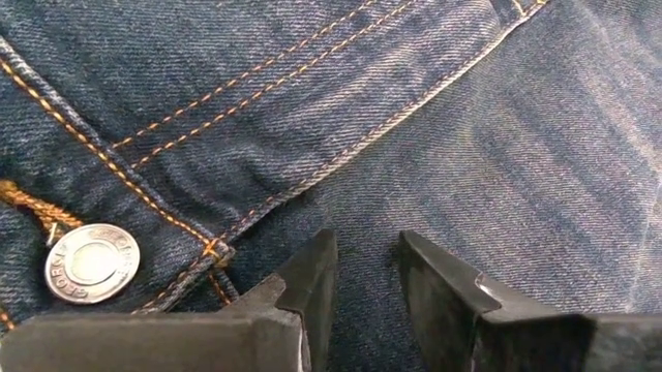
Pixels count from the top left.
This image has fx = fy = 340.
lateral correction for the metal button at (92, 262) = left
